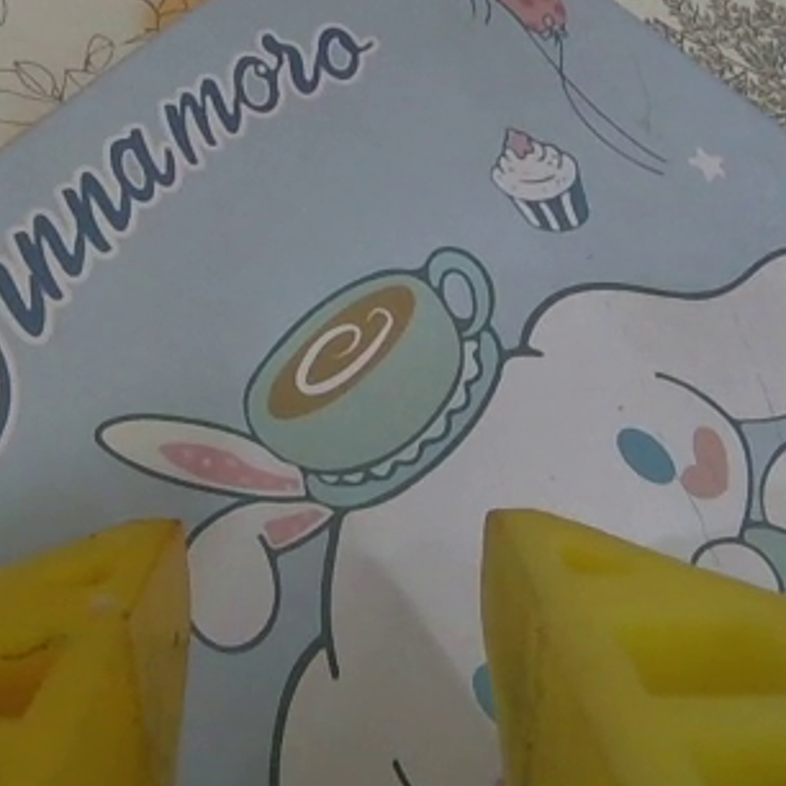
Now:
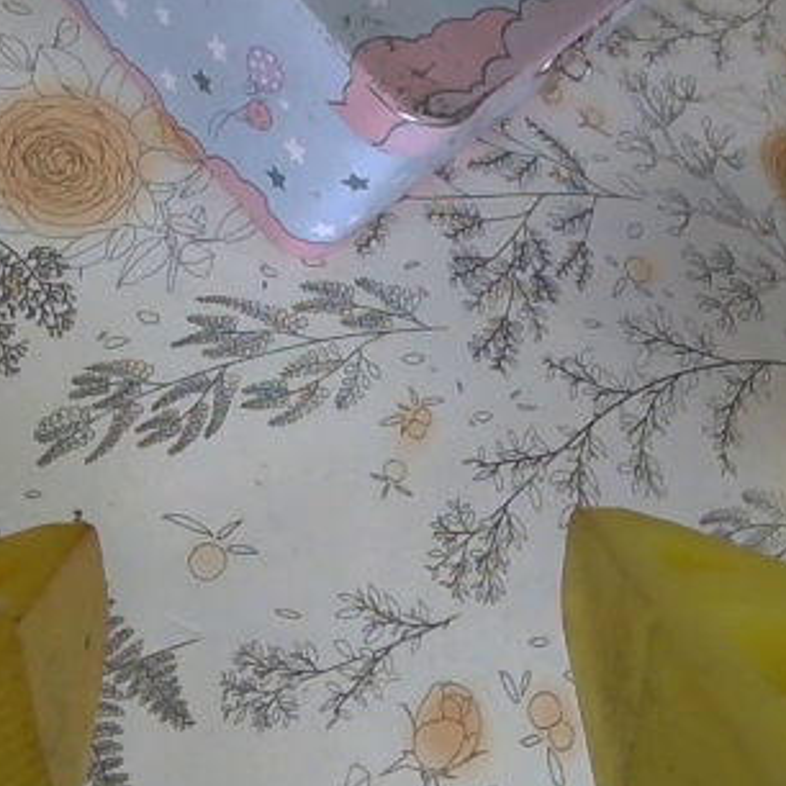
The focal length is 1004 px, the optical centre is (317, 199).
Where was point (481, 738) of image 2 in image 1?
out of view
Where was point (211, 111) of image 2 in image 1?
out of view
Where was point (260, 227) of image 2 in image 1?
out of view
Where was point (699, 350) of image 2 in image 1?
out of view
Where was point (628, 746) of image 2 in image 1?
on the gripper
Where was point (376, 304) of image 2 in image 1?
out of view
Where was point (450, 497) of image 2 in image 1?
out of view
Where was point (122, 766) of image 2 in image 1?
out of view
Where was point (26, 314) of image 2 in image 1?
out of view
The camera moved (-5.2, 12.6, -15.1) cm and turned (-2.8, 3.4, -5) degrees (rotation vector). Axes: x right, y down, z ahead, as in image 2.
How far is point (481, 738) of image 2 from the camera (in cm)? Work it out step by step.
Same point in image 1: out of view, so can't triangulate
Estimated depth: about 22.4 cm
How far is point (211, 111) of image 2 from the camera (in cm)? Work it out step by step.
Same point in image 1: out of view, so can't triangulate
Estimated depth: about 25.3 cm
